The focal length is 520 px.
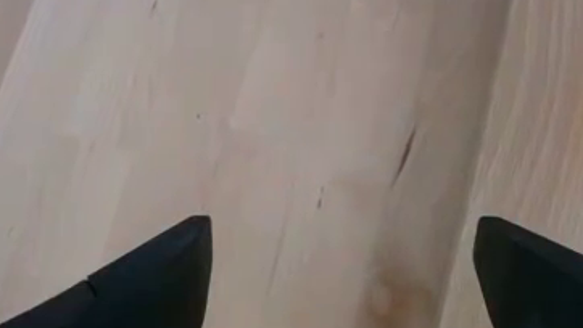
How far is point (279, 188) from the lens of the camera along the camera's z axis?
11.27 inches

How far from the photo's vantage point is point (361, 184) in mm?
283

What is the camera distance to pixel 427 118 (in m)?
0.29

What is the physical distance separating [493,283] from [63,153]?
0.27 metres

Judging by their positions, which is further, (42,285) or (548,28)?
(42,285)

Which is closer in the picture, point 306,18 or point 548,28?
point 548,28

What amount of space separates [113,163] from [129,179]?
1.4 cm

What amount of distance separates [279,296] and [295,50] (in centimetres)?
13.8

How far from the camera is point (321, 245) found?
0.28 meters

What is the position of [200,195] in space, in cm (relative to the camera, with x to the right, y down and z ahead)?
(-5.0, 1.7, 28.9)

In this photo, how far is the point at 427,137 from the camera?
28.4cm

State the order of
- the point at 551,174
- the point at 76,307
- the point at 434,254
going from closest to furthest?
the point at 76,307, the point at 551,174, the point at 434,254

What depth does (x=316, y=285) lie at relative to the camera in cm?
27.6

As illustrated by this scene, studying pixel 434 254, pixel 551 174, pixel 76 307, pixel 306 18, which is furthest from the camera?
pixel 306 18

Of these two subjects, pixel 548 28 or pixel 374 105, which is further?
pixel 374 105

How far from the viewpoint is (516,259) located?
0.288 ft

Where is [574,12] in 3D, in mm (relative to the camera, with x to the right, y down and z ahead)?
(133, -72, 242)

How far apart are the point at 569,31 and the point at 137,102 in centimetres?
22.9

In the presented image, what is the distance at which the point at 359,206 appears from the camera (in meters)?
0.28

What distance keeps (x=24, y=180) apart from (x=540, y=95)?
0.911 ft

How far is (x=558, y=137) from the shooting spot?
9.18 inches

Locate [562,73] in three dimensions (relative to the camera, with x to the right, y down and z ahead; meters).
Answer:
(0.125, -0.042, 0.238)

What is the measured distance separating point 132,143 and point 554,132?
8.63 inches
